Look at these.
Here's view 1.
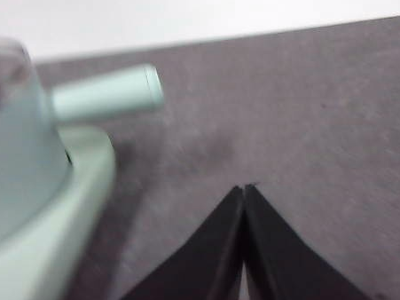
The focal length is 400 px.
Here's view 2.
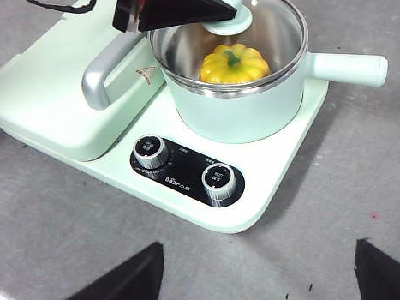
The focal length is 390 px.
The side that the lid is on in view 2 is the right.
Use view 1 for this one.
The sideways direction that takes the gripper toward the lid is left.
